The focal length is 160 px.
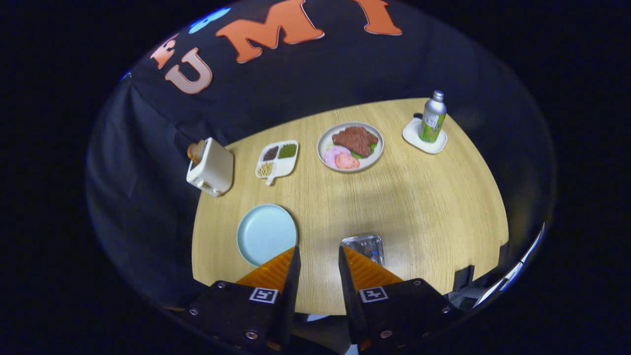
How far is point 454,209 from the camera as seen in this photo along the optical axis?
29.0 centimetres

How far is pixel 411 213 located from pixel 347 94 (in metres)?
0.56

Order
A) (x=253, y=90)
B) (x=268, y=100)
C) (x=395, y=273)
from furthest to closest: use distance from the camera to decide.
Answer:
(x=268, y=100), (x=253, y=90), (x=395, y=273)

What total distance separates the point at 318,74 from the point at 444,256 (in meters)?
0.76

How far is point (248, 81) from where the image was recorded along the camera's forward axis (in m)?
0.48

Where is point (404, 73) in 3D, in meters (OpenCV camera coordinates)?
(0.340, -0.506, 0.425)

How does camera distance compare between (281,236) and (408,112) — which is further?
(408,112)

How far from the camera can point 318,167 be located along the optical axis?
18.90 inches

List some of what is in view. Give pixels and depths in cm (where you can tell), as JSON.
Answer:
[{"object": "metal bottle", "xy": [432, 117], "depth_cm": 30.7}, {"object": "light blue plate", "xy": [263, 231], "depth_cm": 42.1}, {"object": "white coaster", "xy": [423, 140], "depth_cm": 40.2}, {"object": "round wooden table", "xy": [419, 207], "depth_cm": 33.1}, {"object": "white toaster", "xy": [211, 168], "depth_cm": 47.3}, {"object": "wire cutlery holder", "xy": [363, 244]}]

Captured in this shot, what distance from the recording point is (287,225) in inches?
16.04

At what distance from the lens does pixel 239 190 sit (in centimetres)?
54.8

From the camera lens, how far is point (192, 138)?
2.380 feet

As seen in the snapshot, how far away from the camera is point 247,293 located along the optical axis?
0.06 meters

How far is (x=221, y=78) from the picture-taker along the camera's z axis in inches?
16.97

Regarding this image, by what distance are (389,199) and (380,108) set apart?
0.43 m

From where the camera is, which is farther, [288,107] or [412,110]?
[288,107]

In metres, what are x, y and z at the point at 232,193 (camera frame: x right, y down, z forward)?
(-0.336, 0.040, 0.556)

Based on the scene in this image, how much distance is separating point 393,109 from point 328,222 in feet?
1.76
